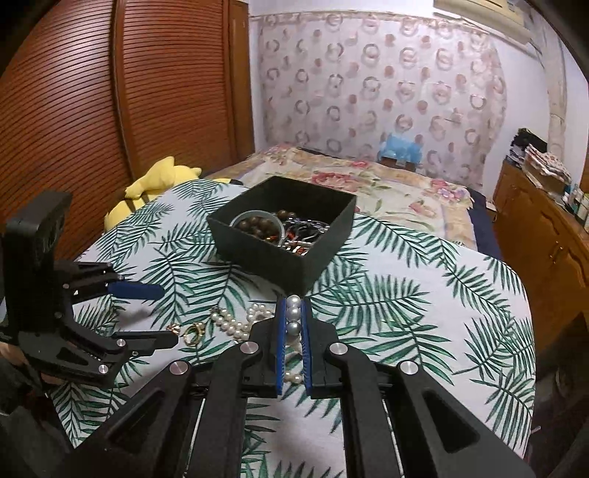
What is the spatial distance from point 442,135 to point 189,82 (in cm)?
189.4

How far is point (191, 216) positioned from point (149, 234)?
0.265ft

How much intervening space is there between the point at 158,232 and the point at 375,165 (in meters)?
1.29

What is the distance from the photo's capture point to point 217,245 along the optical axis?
26.1 centimetres

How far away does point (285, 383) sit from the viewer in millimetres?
157

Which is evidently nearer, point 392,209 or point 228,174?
point 392,209

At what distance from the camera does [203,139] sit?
1.10m

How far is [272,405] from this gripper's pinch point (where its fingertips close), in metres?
0.09

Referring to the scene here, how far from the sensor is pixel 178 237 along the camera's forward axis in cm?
30.8

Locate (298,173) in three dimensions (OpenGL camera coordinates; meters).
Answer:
(0.029, 0.419, -1.224)

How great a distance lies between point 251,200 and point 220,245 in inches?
3.01

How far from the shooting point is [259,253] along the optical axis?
0.715 ft

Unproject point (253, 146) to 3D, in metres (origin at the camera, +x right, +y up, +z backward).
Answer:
(-0.449, 1.135, -2.339)

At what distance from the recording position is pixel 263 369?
7.2 centimetres

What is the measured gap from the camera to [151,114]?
2.436ft

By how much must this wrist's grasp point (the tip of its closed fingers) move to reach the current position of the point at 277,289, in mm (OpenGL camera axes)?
(-18, -7, -103)

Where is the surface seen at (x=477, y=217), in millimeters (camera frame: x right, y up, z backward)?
(933, 158, -865)

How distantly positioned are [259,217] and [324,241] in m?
0.11

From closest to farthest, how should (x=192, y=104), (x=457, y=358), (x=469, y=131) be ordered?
(x=457, y=358) → (x=192, y=104) → (x=469, y=131)

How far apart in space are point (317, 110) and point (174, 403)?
2.25 m

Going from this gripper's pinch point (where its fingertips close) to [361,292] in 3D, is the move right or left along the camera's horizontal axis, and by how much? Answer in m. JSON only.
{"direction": "right", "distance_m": 0.069}

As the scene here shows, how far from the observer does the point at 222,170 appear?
1136mm

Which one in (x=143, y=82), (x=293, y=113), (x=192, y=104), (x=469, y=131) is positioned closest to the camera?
(x=143, y=82)

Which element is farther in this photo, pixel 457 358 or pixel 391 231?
pixel 391 231

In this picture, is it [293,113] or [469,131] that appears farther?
[293,113]

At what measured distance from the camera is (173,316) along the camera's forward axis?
0.676 ft

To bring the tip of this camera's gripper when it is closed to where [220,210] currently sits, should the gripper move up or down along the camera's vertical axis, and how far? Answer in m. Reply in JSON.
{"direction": "up", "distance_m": 0.081}
